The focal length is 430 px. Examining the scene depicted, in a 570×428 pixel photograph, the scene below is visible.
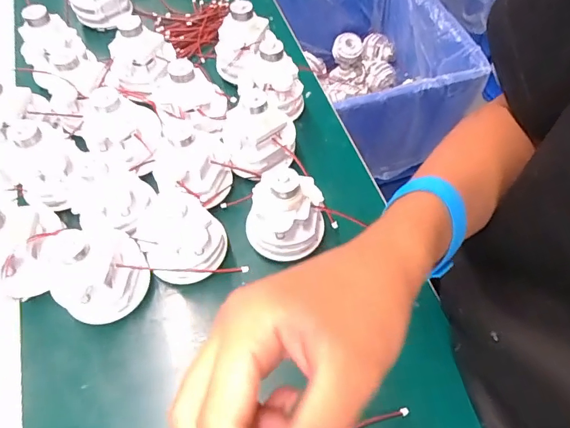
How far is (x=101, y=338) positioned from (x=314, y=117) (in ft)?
1.011

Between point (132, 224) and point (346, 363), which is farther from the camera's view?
point (132, 224)

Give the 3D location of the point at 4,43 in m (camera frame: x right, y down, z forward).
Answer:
(-0.448, -0.273, 0.679)

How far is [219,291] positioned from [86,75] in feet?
0.830

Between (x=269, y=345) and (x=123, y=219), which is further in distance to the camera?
(x=123, y=219)

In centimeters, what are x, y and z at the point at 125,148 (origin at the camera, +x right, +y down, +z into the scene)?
(-15.1, -6.1, 40.1)

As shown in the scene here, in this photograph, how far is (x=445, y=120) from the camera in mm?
856

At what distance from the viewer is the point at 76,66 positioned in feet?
1.350

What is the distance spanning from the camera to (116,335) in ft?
1.149

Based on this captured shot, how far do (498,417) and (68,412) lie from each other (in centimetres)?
31.3

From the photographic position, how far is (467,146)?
309 mm

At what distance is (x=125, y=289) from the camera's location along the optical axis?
0.337 meters

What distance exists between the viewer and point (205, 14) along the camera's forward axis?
1.861 feet

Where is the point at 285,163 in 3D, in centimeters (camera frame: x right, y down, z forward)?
(0.1, -5.2, 43.0)

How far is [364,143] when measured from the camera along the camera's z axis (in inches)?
32.11

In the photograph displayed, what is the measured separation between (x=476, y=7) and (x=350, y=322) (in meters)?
1.596

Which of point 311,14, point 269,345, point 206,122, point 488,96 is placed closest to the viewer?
point 269,345

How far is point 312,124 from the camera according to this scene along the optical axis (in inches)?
18.66

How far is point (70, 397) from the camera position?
32.5 centimetres

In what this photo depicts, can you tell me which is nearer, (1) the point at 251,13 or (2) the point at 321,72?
(1) the point at 251,13

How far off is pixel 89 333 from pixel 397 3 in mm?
982

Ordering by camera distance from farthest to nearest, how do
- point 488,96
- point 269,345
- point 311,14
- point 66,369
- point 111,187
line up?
point 311,14 > point 488,96 > point 111,187 > point 66,369 > point 269,345

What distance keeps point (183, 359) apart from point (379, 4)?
3.316ft
